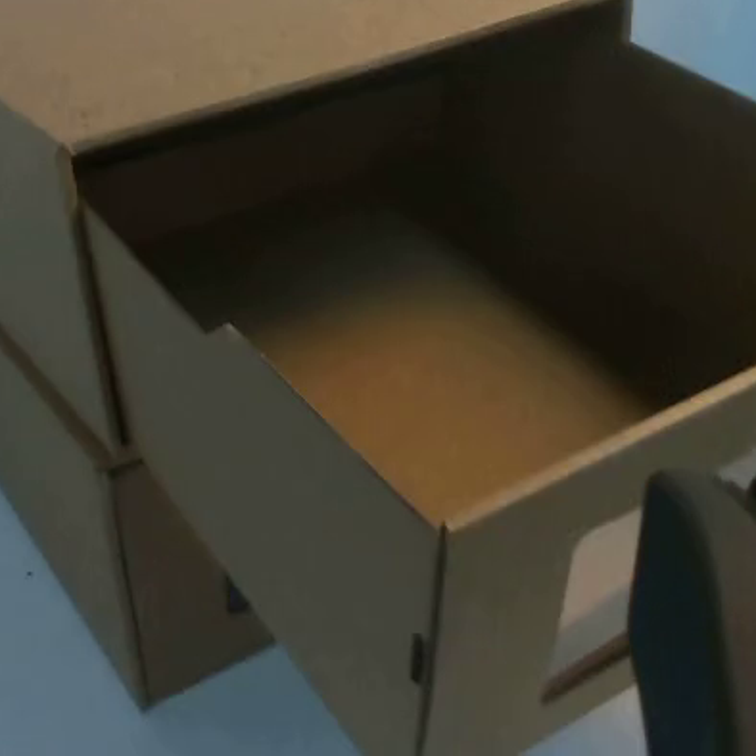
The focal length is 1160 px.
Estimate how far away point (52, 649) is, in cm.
59.8
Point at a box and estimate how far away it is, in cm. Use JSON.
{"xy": [350, 217], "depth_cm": 61.0}
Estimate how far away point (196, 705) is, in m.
0.556
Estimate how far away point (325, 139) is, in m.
0.617
